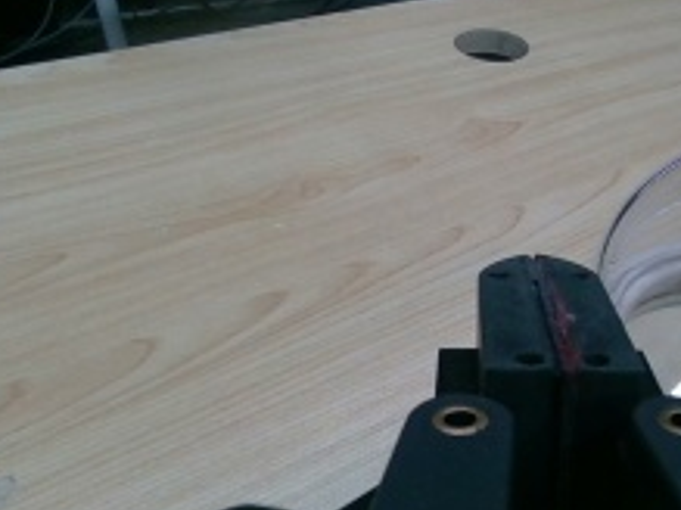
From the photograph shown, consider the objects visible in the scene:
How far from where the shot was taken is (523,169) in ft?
1.084

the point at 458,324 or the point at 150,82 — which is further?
the point at 150,82

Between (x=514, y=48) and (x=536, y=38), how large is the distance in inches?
0.92

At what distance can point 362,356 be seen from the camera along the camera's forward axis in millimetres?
246

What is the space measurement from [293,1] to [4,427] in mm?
1649

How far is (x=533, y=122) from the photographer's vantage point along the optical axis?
1.193ft

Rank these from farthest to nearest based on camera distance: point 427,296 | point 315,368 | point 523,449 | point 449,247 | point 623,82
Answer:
point 623,82
point 449,247
point 427,296
point 315,368
point 523,449

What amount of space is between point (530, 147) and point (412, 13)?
17.5cm

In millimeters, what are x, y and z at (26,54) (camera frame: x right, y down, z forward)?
(-689, -448, 1679)

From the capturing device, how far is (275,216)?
1.015ft

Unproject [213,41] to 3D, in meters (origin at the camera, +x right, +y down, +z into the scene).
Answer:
(-0.075, -0.130, 0.439)

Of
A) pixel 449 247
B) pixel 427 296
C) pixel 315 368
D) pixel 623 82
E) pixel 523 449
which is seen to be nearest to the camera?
pixel 523 449

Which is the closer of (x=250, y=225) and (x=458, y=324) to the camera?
(x=458, y=324)

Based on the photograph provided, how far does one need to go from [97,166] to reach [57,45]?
1.513m

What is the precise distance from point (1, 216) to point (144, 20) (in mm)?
1538

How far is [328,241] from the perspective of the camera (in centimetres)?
29.5

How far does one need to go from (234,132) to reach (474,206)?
0.131 meters

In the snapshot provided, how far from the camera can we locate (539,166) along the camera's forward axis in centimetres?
33.2

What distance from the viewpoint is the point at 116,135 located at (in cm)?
36.1

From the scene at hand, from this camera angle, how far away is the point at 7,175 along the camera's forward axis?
33.7 cm

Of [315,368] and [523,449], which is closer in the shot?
[523,449]

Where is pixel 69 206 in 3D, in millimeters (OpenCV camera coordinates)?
(-114, -21, 319)

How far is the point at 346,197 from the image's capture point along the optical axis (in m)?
0.317
